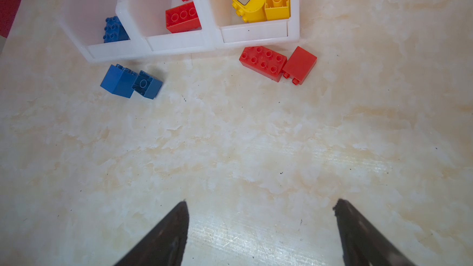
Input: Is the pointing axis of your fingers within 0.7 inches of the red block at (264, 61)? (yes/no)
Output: No.
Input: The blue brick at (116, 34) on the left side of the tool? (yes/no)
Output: Yes.
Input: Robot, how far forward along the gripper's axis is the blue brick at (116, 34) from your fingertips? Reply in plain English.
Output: In the pointing direction, the distance still to close between the jaws and the blue brick at (116, 34) is 28.0 centimeters.
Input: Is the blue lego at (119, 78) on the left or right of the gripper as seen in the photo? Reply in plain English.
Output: The side of the gripper that the blue lego at (119, 78) is on is the left.
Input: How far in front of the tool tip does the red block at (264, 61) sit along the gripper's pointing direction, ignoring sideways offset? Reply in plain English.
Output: The gripper's remaining advance to be level with the red block at (264, 61) is 19.4 centimeters.
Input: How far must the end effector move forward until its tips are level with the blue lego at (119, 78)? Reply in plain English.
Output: The fingertips would draw even with the blue lego at (119, 78) after a forward move of 22.1 centimeters.
